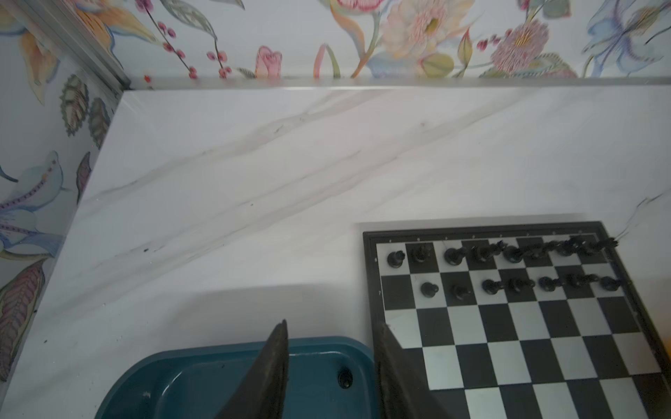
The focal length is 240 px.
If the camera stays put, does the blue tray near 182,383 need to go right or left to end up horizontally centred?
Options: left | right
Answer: right
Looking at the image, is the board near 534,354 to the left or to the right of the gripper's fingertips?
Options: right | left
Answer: right
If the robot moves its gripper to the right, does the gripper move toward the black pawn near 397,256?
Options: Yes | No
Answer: Yes
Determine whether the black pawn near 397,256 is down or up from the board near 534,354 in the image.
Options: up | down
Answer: up
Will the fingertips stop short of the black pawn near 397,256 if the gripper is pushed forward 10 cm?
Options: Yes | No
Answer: Yes
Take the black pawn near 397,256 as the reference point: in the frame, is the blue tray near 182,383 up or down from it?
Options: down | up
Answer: down
